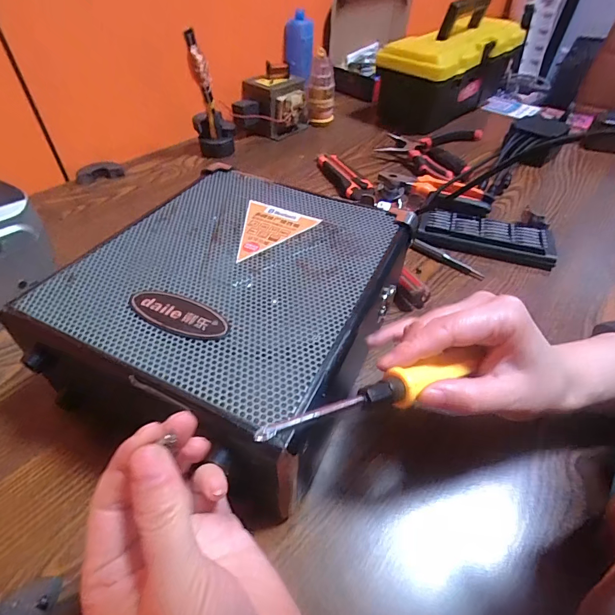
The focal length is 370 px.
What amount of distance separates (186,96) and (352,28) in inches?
25.68

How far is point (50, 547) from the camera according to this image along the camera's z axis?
0.747 feet

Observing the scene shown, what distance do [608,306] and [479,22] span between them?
1.827 feet

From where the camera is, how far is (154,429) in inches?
5.59

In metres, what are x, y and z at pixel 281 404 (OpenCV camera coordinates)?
(-0.013, 0.051, 0.195)

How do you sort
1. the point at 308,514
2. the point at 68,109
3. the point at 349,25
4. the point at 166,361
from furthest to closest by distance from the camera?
the point at 349,25 > the point at 68,109 > the point at 308,514 > the point at 166,361

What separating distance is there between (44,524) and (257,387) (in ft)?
0.567

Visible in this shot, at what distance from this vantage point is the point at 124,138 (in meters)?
0.644

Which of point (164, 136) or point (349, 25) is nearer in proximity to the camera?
point (164, 136)

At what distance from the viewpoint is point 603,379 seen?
23.5cm

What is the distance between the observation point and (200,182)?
36.0 cm

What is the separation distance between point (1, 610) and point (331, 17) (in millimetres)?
1083

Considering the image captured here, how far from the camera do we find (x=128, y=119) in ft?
2.021

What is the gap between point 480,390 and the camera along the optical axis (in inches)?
7.68

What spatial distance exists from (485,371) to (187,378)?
16.7 centimetres

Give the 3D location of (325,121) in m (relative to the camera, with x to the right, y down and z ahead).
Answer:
(0.034, -0.350, 0.703)

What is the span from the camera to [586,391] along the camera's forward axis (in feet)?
0.750

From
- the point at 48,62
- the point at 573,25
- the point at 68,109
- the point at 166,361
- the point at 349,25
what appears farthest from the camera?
the point at 573,25

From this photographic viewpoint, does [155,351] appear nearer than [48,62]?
Yes

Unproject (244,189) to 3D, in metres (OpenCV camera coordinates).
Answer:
(-0.062, -0.116, 0.367)

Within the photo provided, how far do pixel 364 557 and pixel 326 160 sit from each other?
52.3cm

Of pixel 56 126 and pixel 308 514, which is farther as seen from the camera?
pixel 56 126

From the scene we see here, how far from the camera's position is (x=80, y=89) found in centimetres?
57.8
